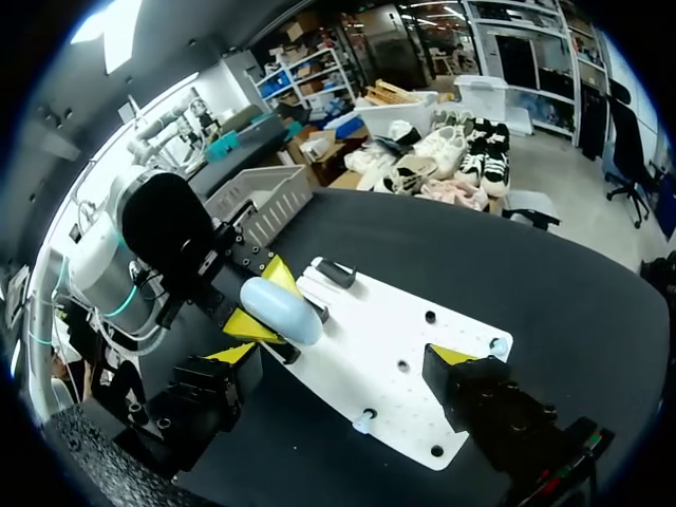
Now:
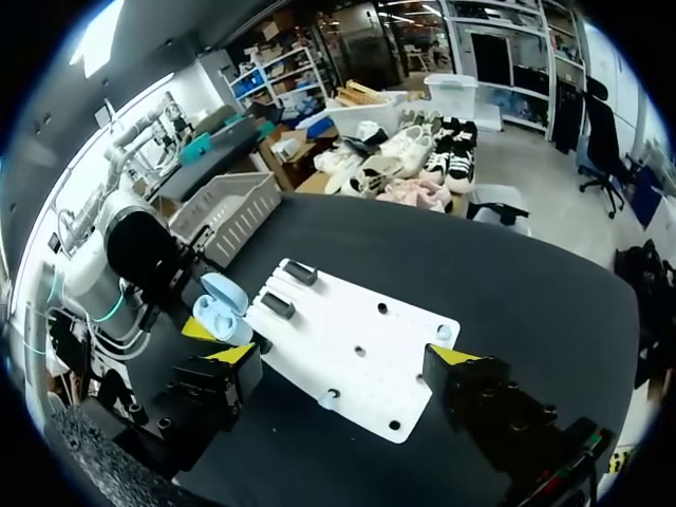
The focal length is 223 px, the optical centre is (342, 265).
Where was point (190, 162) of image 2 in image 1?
[217, 159]
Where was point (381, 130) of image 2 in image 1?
[414, 129]
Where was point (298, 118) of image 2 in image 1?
[326, 119]
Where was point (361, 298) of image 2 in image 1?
[405, 304]
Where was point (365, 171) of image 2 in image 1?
[400, 170]
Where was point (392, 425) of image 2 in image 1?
[434, 450]
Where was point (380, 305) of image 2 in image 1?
[428, 314]
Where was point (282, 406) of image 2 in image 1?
[307, 423]
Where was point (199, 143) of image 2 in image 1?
[225, 140]
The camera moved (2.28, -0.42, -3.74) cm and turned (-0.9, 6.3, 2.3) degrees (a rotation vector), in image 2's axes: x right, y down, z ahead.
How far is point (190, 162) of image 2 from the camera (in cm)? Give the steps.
Match in image 1: (217, 159)
Lens distortion: too large to triangulate
Depth ≈ 161.7 cm
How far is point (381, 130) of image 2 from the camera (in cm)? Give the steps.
Match in image 1: (414, 129)
Lens distortion: too large to triangulate
Depth ≈ 79.7 cm
